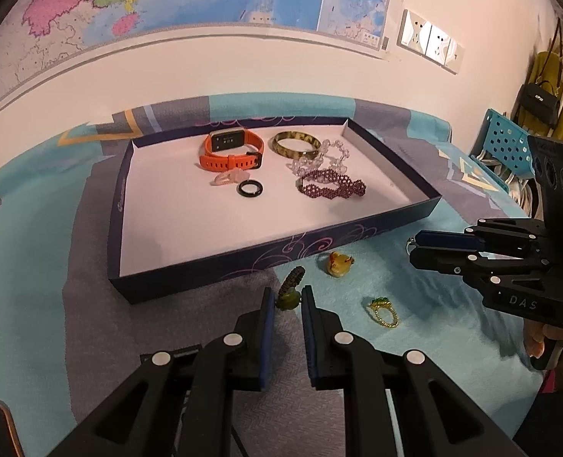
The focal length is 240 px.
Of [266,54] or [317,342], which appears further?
[266,54]

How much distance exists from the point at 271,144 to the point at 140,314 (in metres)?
0.228

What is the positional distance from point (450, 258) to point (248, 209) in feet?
0.538

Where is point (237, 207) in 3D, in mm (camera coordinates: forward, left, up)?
(199, 38, 18)

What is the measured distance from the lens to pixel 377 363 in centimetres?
6.2

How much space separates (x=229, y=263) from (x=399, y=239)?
15.3cm

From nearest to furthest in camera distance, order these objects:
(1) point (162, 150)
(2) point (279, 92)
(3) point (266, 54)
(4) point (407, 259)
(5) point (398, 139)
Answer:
(4) point (407, 259) < (1) point (162, 150) < (3) point (266, 54) < (2) point (279, 92) < (5) point (398, 139)

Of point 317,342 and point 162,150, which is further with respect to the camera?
point 162,150

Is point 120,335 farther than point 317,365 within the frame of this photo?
Yes

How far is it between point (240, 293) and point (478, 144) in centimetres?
100.6

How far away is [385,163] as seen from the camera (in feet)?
0.894

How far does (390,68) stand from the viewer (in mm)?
348

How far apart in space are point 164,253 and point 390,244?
0.187 meters

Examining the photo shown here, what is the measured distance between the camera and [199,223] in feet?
0.591

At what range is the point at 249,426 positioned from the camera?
91 millimetres

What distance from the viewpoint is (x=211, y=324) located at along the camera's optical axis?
0.428ft

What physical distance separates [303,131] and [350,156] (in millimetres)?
72

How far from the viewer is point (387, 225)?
0.633 feet

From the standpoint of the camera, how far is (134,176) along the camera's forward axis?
21.0cm

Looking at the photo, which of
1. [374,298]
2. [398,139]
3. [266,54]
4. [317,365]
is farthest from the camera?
[398,139]

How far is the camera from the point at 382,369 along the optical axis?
0.065 meters

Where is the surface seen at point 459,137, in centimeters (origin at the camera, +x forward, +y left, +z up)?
(57.9, -59.4, 31.0)

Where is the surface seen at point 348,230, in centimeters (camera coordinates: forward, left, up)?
(16.6, -4.9, -0.1)
